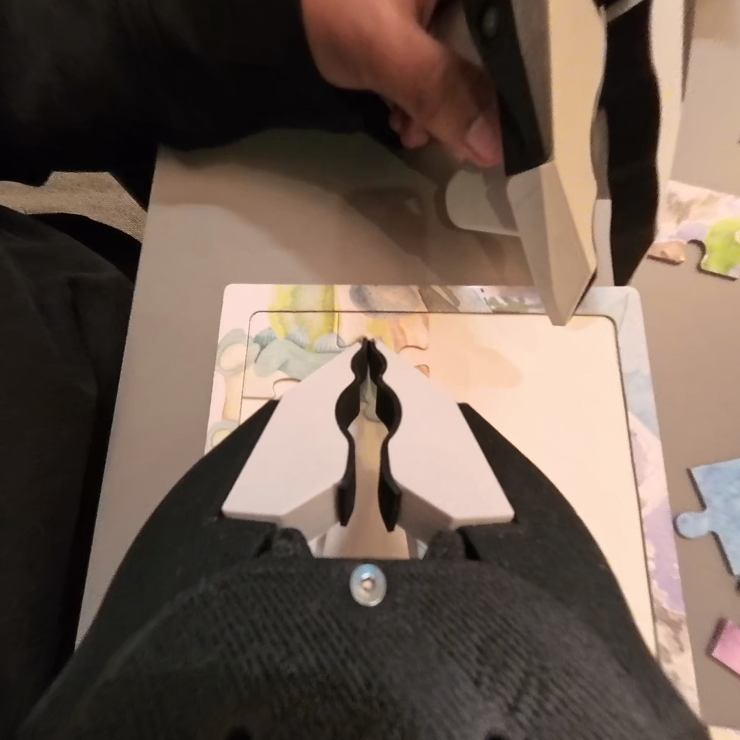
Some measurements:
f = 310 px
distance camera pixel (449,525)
I'd estimate 64 mm.
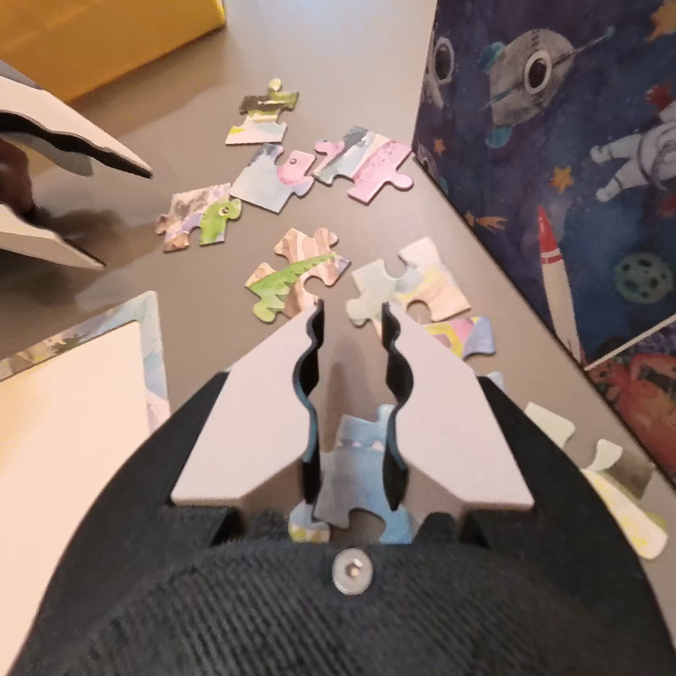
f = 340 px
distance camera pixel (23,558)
I'd estimate 184 mm.
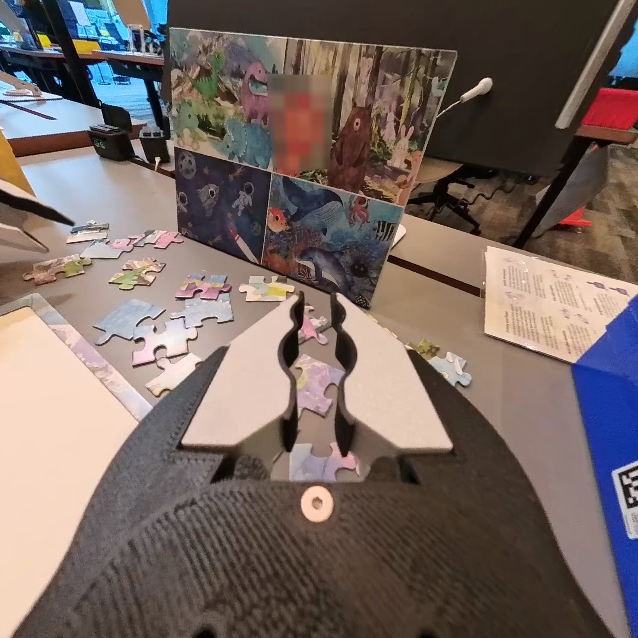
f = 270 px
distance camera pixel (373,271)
I'd estimate 287 mm.
